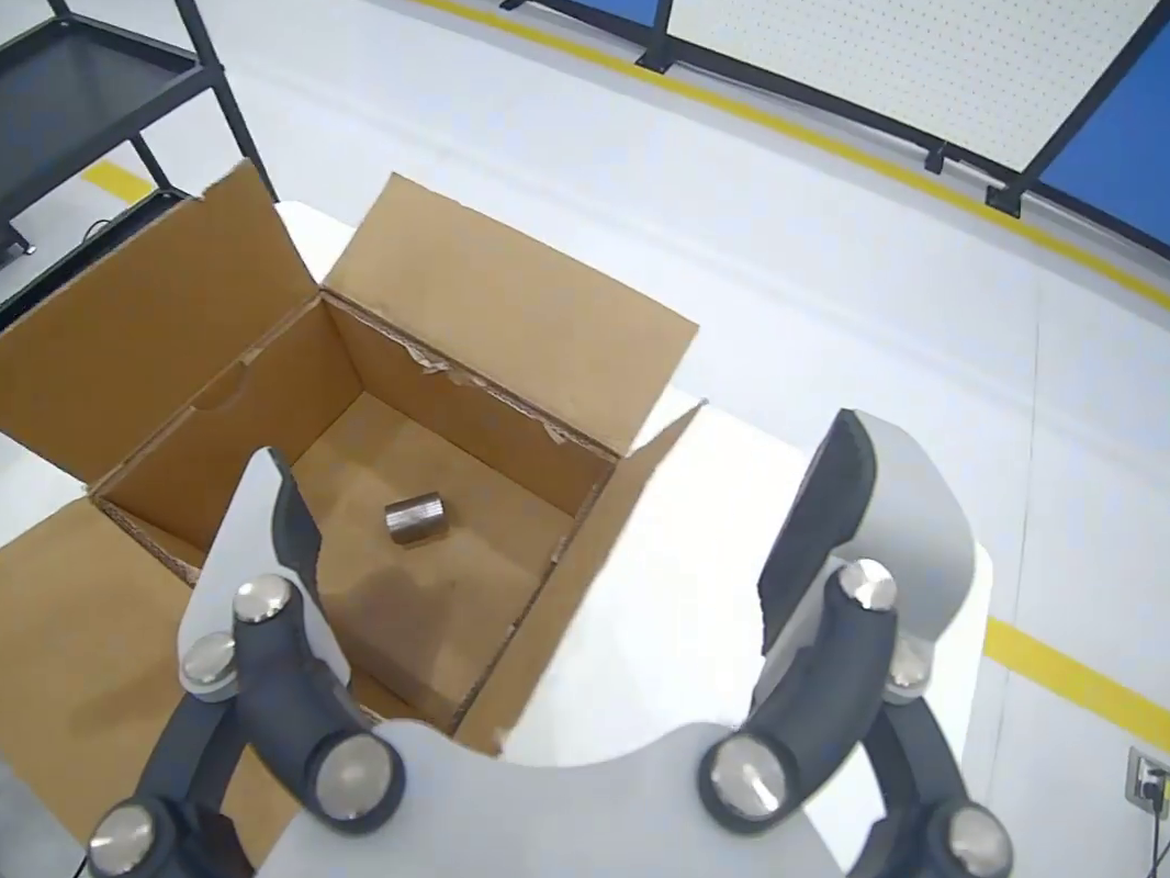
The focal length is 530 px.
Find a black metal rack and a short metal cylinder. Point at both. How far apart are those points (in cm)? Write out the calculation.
Black metal rack: pixel (14, 157), depth ≈ 56.4 cm
Short metal cylinder: pixel (414, 519), depth ≈ 47.9 cm
Gap across the image ≈ 64.2 cm
Depth gap = 56.4 - 47.9 = 8.5 cm
Straight-line distance = √(gap across the image² + depth gap²) = √(64.2² + 8.5²) = 64.8 cm
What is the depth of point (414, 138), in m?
1.771
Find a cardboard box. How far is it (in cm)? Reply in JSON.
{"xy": [458, 358], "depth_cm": 41.7}
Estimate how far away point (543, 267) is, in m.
0.424
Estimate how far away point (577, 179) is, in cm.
176.3
